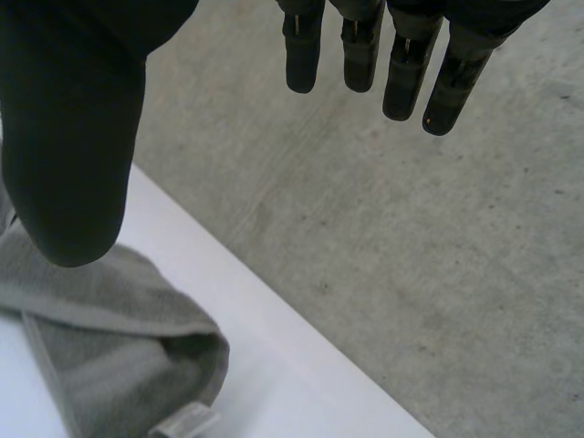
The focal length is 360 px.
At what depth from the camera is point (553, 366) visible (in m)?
0.569

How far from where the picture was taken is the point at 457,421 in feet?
2.023

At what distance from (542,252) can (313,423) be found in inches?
17.36

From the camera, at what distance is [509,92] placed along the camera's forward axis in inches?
22.54

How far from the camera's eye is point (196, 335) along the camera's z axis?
35.8 cm

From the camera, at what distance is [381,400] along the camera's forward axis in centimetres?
62.1

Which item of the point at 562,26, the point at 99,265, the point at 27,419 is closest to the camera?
the point at 27,419

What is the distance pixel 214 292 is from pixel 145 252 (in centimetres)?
12.6

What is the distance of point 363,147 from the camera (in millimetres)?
649

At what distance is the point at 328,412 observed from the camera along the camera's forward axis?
1.666 feet

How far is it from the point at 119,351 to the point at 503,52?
2.225 feet

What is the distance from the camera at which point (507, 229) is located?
0.582m

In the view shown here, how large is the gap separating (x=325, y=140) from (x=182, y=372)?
47.0cm

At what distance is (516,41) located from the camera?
567mm

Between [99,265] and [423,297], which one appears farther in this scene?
[423,297]

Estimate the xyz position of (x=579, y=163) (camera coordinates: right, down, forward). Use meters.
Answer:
(0.447, -0.080, 0.547)

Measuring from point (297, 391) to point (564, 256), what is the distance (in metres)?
0.461

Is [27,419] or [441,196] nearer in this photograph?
[27,419]

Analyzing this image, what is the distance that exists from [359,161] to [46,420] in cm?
55.4

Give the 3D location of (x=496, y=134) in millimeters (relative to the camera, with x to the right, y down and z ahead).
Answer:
(339, -133, 581)

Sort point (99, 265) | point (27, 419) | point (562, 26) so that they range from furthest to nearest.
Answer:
point (562, 26), point (99, 265), point (27, 419)

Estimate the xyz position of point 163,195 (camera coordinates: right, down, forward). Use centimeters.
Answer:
(-26.6, -4.3, 76.5)
